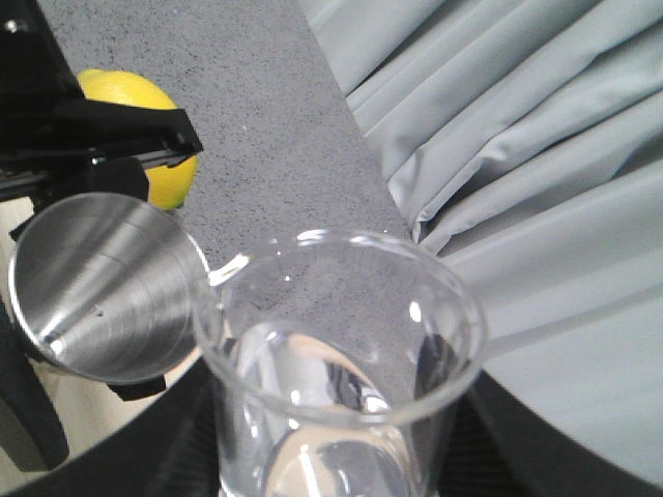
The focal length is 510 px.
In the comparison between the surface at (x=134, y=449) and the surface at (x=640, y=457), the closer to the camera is the surface at (x=134, y=449).
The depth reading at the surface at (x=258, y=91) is 50.8cm.
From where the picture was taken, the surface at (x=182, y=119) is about 19.9cm away.
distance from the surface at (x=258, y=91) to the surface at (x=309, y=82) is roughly 9.5cm
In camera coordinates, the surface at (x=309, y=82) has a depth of 58.4cm.
